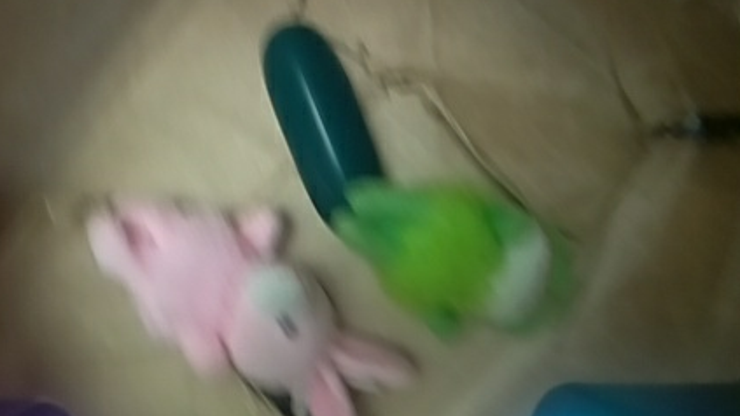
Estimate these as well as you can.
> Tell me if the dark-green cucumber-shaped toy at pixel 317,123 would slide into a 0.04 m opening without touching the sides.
Yes
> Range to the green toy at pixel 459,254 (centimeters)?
Approximately 16.7 cm.
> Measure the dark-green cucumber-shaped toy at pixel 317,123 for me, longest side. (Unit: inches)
around 2.2 in
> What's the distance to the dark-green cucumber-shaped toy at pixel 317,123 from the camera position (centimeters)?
17.9 cm.
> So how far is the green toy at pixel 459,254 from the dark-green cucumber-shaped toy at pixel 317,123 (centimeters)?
Approximately 5.8 cm.
